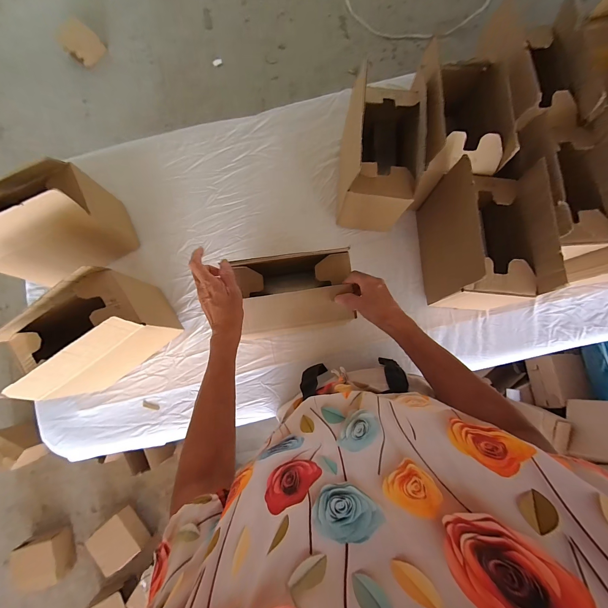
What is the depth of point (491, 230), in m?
0.481
